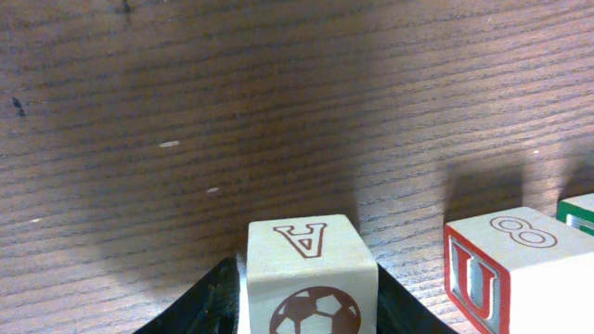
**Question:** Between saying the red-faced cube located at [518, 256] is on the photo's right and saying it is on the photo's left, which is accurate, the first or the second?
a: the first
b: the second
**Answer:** a

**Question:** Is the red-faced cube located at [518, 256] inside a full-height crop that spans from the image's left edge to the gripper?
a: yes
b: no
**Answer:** b

